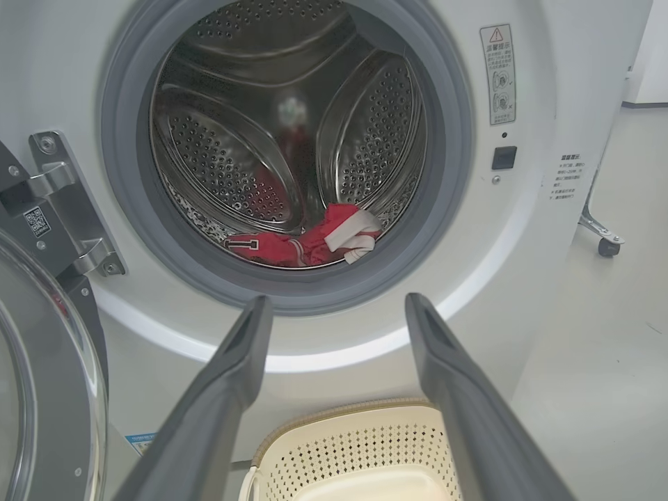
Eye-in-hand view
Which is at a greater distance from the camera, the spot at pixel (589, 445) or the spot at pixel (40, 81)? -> the spot at pixel (589, 445)
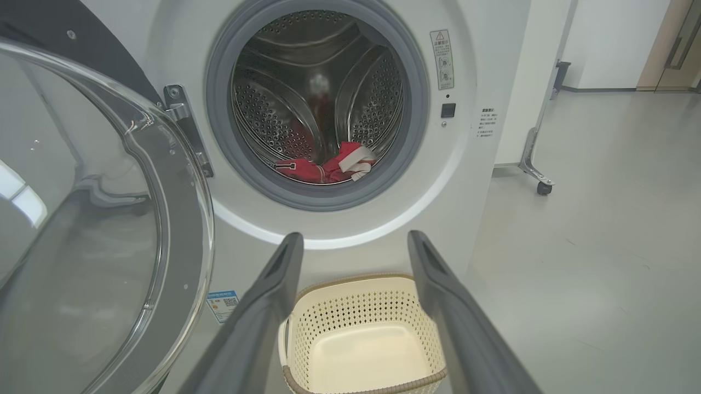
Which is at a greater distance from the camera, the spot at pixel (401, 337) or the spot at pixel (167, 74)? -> the spot at pixel (401, 337)
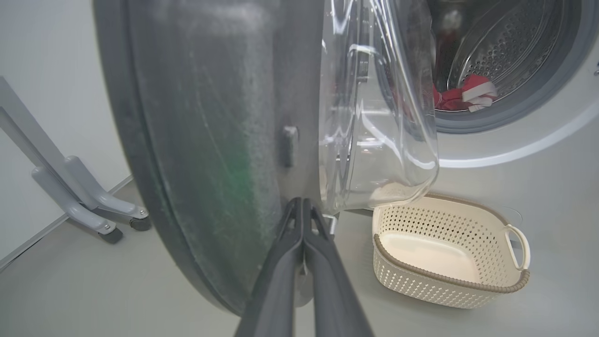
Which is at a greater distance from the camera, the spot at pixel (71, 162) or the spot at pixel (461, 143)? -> the spot at pixel (71, 162)
